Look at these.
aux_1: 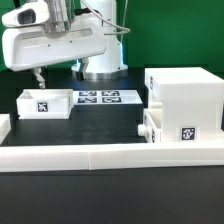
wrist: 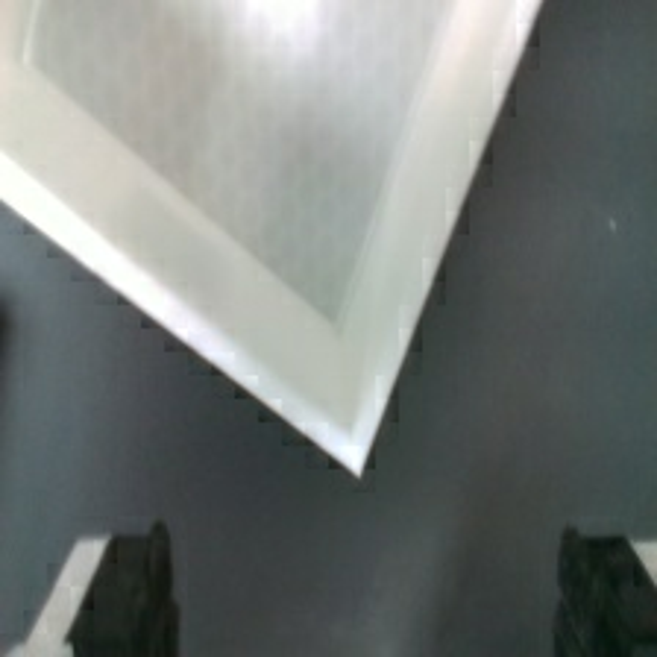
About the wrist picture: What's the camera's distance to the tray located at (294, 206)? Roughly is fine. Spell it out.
Fourteen centimetres.
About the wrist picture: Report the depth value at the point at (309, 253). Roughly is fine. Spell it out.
Fourteen centimetres.
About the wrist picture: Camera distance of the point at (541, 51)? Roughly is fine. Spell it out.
Fourteen centimetres.
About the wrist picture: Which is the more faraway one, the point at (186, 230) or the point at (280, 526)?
The point at (280, 526).
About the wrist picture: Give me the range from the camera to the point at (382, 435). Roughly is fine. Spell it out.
Sixteen centimetres.
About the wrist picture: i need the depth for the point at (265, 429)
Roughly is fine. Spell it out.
Sixteen centimetres.
